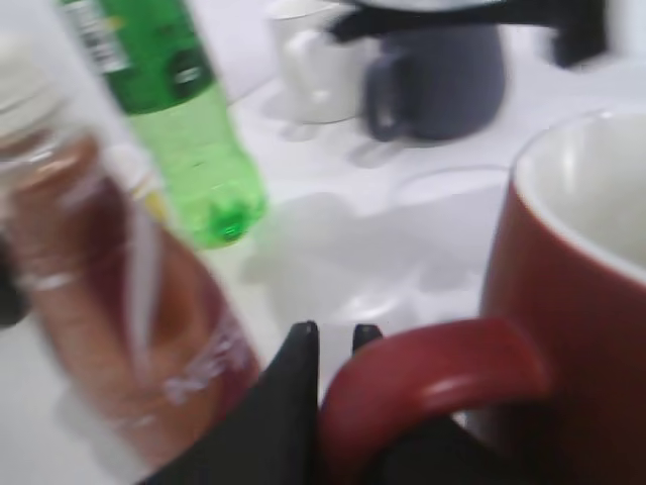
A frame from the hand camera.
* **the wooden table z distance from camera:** not found
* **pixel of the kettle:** not visible
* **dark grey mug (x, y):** 434,66
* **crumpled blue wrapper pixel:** no crumpled blue wrapper visible
